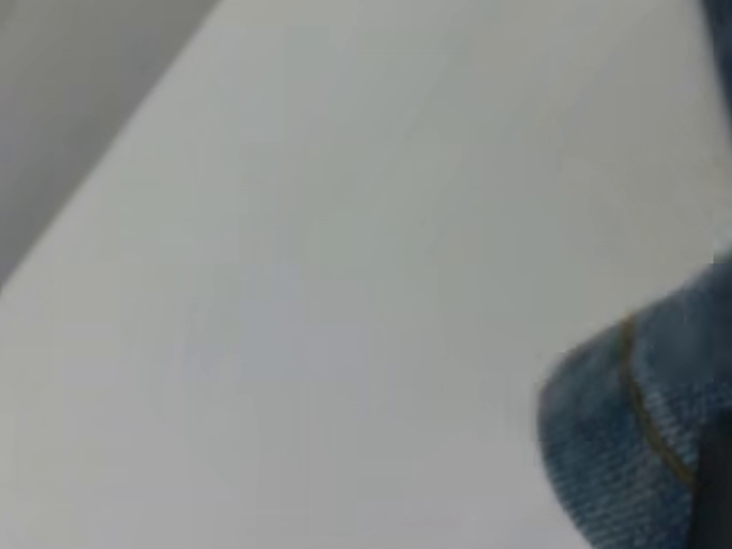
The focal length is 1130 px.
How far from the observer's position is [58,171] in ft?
1.511

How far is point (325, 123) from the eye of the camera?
379 millimetres

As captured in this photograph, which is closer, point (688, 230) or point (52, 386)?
point (688, 230)

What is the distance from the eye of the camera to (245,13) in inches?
15.73

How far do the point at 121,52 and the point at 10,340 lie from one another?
0.123 meters

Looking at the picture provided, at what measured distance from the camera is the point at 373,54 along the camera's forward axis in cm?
37.1

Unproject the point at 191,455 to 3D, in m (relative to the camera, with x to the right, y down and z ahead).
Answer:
(-0.061, 0.064, 0.402)

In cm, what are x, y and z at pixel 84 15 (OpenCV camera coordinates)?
(-11.2, -10.3, 45.2)

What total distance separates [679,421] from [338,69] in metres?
0.271

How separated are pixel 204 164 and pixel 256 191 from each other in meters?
0.026

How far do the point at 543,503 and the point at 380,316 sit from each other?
0.253 feet

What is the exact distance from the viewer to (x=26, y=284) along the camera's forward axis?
453 millimetres

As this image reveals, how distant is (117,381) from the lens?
0.424 metres

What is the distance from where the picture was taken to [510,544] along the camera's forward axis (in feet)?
1.100

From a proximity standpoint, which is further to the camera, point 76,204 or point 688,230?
point 76,204

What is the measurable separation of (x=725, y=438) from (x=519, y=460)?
21.8 cm

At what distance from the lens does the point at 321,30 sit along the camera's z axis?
382 millimetres

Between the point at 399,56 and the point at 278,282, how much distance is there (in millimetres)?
86

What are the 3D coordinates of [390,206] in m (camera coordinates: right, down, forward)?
(0.008, -0.022, 0.363)

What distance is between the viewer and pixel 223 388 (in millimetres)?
396
